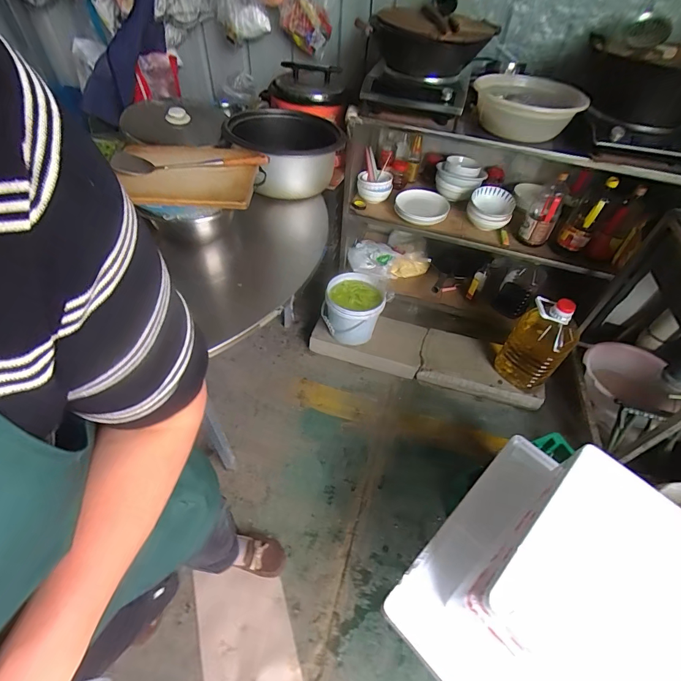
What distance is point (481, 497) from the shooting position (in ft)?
3.096

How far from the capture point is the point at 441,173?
4.510 feet

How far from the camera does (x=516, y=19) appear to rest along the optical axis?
677 millimetres

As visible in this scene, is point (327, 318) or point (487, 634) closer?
point (487, 634)

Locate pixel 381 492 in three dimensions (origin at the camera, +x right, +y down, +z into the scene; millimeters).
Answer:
(141, 526, 1291)

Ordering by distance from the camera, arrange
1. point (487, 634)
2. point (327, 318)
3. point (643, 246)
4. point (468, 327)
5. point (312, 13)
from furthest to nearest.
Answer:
point (468, 327) → point (327, 318) → point (643, 246) → point (312, 13) → point (487, 634)

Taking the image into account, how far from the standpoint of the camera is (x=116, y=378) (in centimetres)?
22.6

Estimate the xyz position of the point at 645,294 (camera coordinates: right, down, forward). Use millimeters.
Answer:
(1118, -167, 1363)

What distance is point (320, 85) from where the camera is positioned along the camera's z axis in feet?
3.494

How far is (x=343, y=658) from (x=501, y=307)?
4.486 ft

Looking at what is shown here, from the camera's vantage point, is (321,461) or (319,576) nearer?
(319,576)

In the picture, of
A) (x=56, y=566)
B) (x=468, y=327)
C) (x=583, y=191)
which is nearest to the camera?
(x=56, y=566)

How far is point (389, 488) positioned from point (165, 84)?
1.544 meters

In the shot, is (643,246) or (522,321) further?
(522,321)

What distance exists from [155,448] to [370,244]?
5.485 feet

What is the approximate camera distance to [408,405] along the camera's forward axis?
1510 mm

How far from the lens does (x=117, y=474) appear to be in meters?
0.298

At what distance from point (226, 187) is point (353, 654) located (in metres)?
1.251

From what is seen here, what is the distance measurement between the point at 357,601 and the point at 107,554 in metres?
1.029

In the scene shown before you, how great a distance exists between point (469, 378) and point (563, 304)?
0.461 metres

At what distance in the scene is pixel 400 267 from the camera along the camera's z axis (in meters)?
1.800

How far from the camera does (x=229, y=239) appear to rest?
1031 millimetres

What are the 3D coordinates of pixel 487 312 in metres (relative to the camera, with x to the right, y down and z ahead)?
(0.659, -0.125, 1.666)
